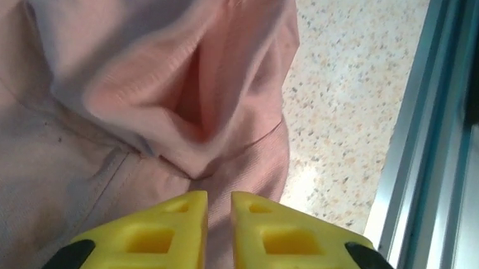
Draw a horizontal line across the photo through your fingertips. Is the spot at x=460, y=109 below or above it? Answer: above
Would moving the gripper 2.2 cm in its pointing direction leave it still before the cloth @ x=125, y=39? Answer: yes
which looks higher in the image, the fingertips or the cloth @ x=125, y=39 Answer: the cloth @ x=125, y=39
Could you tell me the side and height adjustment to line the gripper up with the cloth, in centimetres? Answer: 3.7 to the left / 3.3 up
